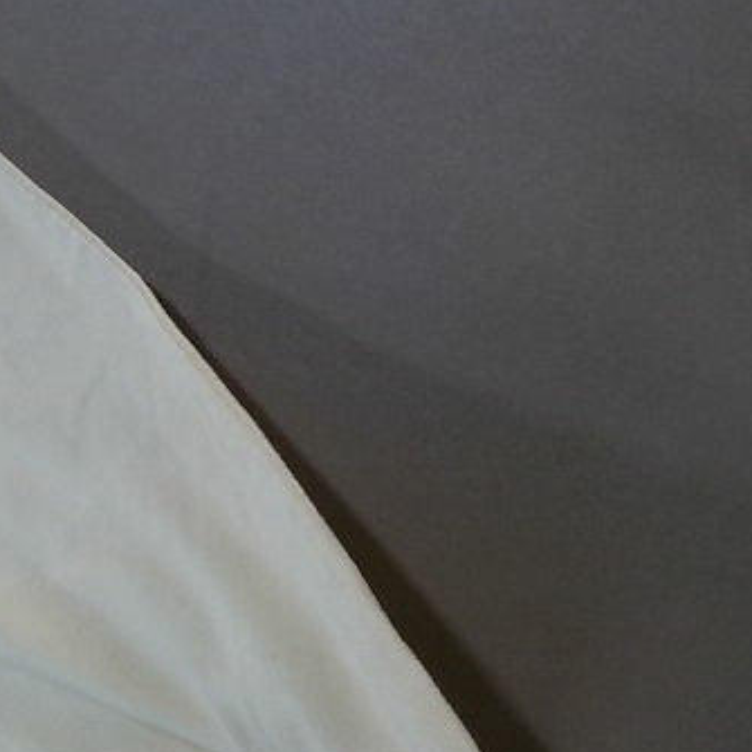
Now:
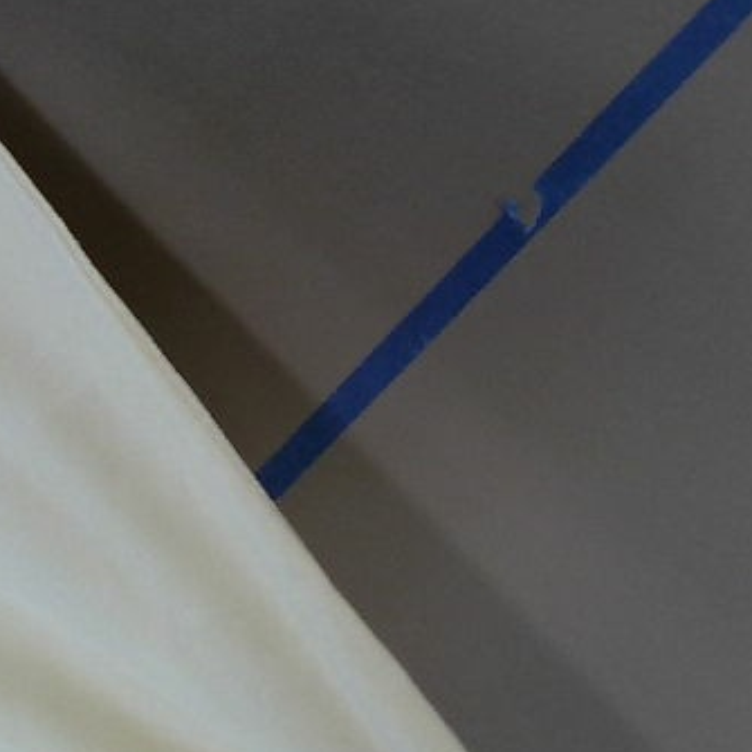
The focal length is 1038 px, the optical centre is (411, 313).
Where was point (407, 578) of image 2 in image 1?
out of view
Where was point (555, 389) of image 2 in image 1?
out of view
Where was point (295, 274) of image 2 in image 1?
out of view
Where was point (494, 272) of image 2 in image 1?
out of view
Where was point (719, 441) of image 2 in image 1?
out of view
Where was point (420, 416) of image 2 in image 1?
out of view
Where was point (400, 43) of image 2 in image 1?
out of view
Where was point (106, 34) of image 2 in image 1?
[548, 612]
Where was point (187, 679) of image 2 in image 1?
out of view
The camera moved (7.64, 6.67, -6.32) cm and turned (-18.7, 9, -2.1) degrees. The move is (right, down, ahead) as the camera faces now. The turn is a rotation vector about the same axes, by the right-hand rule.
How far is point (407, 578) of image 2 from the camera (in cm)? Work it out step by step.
In image 1: out of view, so can't triangulate
Depth ≈ 30.5 cm
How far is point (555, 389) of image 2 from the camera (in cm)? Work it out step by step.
In image 1: out of view, so can't triangulate
Depth ≈ 28.6 cm
